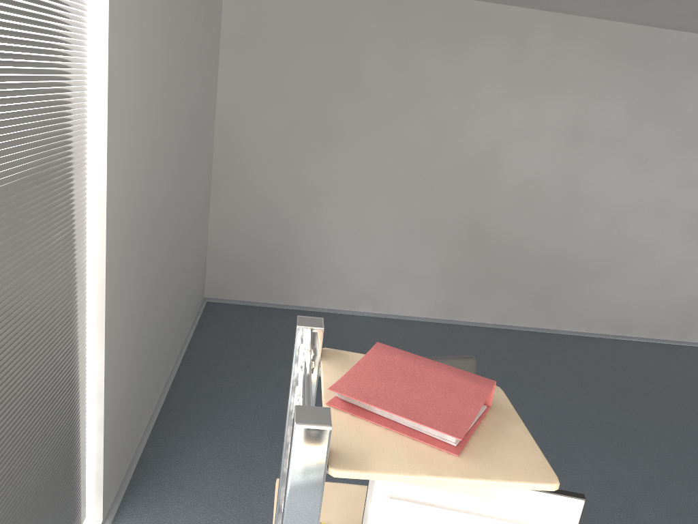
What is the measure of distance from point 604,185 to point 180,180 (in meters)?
4.00

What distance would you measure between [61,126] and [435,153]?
399cm

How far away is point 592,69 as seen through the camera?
5470 mm

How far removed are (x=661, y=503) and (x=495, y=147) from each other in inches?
128

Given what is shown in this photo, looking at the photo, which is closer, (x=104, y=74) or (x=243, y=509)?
(x=104, y=74)

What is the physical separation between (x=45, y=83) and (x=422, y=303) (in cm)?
455

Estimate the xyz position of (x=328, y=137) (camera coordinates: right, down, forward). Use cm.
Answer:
(-18, -113, 548)

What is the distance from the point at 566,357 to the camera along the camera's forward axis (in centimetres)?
562

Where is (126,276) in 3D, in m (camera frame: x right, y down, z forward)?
(-1.06, 0.07, 2.87)

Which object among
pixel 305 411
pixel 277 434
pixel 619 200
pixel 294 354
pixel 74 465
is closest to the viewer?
pixel 305 411

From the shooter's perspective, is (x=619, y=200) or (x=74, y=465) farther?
(x=619, y=200)

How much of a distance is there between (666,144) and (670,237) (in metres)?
0.93

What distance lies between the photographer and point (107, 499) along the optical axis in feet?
9.61

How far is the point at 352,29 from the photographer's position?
206 inches

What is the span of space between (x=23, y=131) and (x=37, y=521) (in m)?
1.42

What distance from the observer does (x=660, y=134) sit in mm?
5692

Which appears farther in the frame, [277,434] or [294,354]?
[277,434]

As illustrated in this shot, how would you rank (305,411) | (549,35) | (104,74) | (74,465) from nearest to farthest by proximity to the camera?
(305,411), (104,74), (74,465), (549,35)

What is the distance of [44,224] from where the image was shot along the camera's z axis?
203 cm

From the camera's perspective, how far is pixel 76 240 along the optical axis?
2331mm

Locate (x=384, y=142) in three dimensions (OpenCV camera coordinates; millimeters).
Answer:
(327, -1094, 5528)

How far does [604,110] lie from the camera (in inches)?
220

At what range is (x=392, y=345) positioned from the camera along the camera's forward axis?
5.39m
